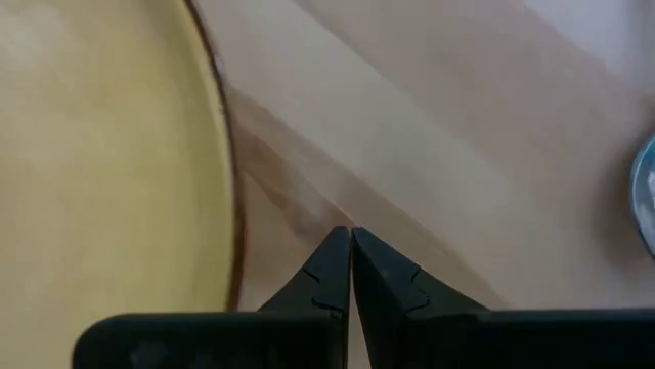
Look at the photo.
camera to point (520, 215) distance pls about 13.4 centimetres
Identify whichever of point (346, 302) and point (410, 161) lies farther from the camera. point (410, 161)
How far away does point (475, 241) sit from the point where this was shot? about 13.6 centimetres
